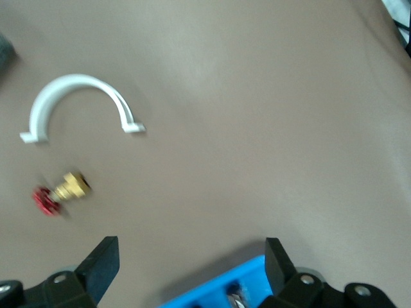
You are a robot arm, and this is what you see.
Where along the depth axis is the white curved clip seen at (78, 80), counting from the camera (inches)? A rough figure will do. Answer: About 15in
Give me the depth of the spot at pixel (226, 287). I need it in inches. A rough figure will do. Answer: About 16in
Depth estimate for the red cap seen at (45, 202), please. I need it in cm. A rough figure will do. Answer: About 40cm
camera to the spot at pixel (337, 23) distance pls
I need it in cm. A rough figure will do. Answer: About 37cm
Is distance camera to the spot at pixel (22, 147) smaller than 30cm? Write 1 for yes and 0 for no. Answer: 0
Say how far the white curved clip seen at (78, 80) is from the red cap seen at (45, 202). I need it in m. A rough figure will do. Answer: About 0.20m
